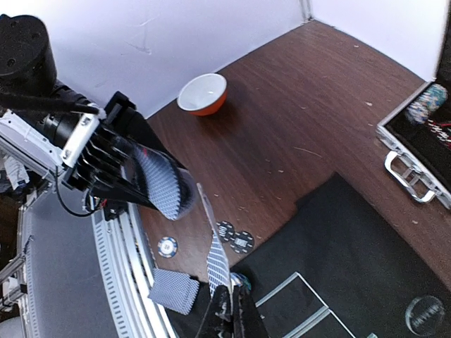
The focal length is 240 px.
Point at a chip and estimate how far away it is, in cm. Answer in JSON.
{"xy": [168, 246], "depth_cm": 42.0}
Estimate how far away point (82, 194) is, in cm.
57.5
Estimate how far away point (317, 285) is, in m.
0.304
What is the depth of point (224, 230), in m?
0.401
